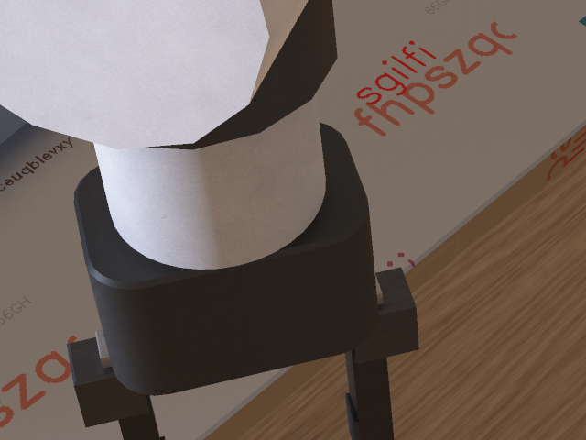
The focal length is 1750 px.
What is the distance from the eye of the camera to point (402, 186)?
3.499 ft

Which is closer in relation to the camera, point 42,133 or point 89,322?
point 89,322

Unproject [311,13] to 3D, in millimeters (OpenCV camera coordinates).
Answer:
(5, -55, 467)

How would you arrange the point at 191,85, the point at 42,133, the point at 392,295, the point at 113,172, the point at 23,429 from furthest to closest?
the point at 42,133 → the point at 23,429 → the point at 392,295 → the point at 113,172 → the point at 191,85

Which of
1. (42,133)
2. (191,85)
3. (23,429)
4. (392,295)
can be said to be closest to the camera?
(191,85)

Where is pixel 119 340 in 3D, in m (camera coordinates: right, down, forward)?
(-0.053, 0.037, 0.539)

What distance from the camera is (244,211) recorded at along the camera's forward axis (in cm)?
50.2

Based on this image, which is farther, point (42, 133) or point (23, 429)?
point (42, 133)

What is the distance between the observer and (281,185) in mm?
503

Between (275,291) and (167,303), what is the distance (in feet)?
0.11

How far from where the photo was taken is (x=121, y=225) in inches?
20.58

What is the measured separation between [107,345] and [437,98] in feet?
1.96

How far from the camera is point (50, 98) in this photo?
1.468ft

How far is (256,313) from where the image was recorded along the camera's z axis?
53.7 centimetres

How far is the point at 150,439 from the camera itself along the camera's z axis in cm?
60.0

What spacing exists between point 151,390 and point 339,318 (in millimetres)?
63

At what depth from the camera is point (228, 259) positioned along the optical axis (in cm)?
51.3

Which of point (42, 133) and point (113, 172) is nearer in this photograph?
point (113, 172)

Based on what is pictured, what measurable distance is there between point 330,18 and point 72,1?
89 mm

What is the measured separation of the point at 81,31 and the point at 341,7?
0.76 m

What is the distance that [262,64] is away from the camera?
41.2 centimetres

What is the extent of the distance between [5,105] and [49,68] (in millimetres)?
24

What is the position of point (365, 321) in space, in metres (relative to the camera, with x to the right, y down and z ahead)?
(0.023, 0.032, 0.555)
